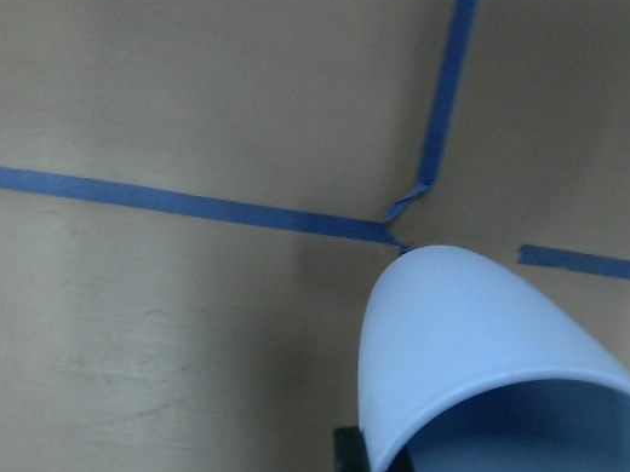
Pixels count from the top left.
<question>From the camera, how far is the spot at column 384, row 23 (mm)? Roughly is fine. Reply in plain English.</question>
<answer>The camera sees the spot at column 384, row 23 at a depth of 252 mm.</answer>
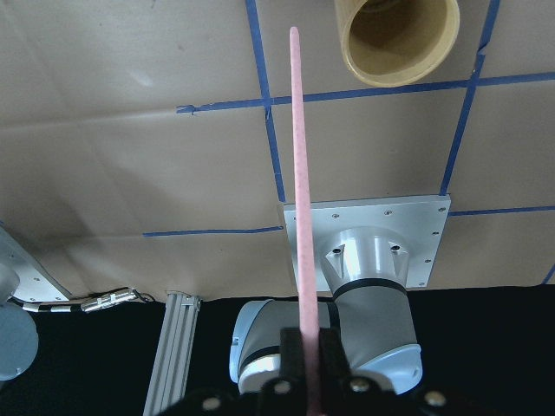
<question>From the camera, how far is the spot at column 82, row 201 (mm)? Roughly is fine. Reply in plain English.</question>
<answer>The camera sees the spot at column 82, row 201 at a depth of 630 mm.</answer>
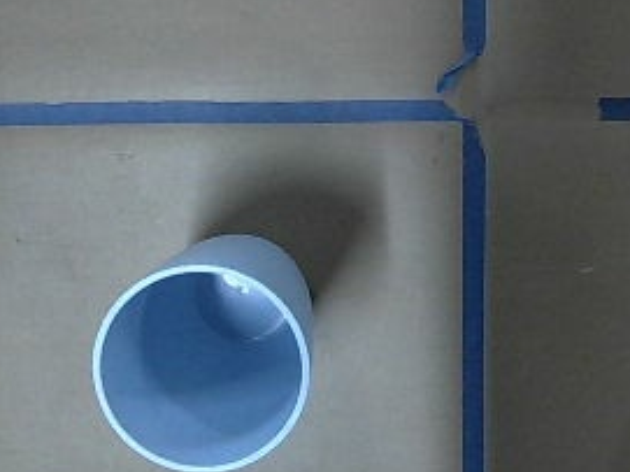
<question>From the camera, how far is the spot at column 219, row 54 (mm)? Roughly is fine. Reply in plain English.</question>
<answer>The camera sees the spot at column 219, row 54 at a depth of 479 mm.</answer>
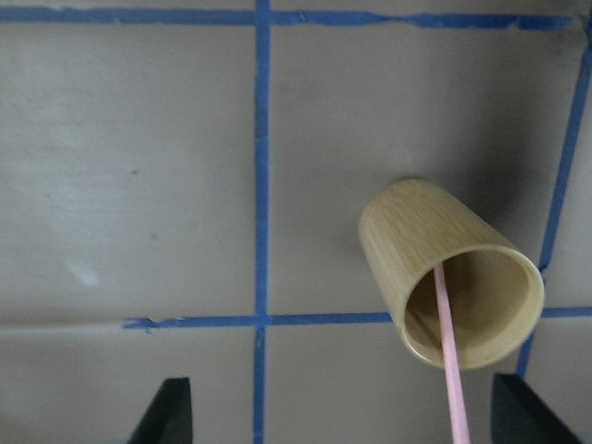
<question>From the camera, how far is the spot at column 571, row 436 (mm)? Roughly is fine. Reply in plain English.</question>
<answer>The camera sees the spot at column 571, row 436 at a depth of 113 mm.</answer>
